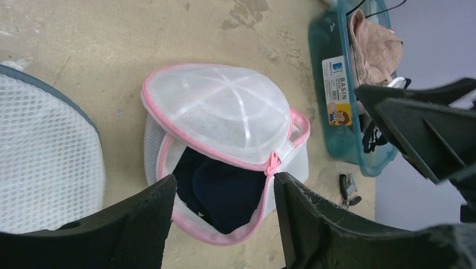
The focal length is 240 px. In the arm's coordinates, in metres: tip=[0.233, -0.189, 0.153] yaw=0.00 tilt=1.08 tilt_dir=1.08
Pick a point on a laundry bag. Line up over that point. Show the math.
Laundry bag: pixel (227, 133)
Where the gripper would land: (173, 169)
Error right in the image ≈ 0.035 m
Error up in the image ≈ 0.032 m
Image right, in the arm's axes = (cos(yaw), sin(yaw)) = (cos(0.00), sin(0.00)) = (1.000, 0.000)
Image up, in the arm's axes = (-sin(yaw), cos(yaw)) = (0.000, 1.000)
Move = error right * image right + error up * image up = 0.035 * (1.000, 0.000) + 0.032 * (0.000, 1.000) = (0.035, 0.032) m
Target = tip + move = (0.233, -0.189) + (0.035, 0.032) = (0.268, -0.157) m
Length of the move = sqrt(0.035^2 + 0.032^2) = 0.047 m
Lined up before moving (within 0.02 m)? 0.047 >= 0.02, so no
